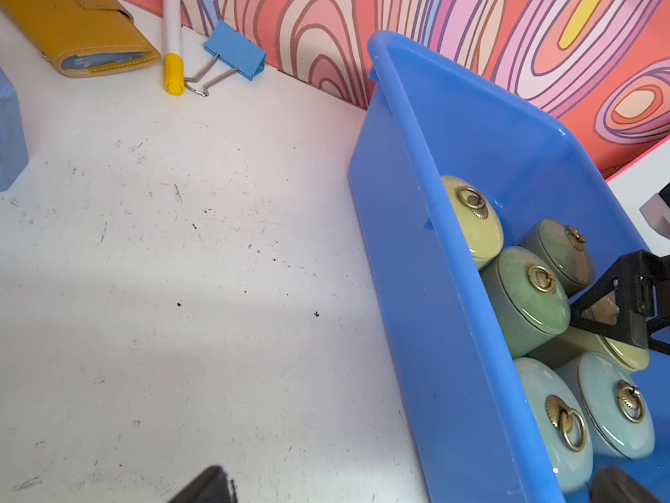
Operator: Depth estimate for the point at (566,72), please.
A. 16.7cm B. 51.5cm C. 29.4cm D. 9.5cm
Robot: B
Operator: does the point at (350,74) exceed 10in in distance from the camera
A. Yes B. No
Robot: A
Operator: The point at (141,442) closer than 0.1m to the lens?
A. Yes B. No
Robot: B
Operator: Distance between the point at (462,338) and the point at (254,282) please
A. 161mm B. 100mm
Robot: A
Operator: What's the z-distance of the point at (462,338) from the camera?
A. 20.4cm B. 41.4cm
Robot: A
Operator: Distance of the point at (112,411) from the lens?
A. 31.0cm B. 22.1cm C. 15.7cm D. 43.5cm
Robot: B
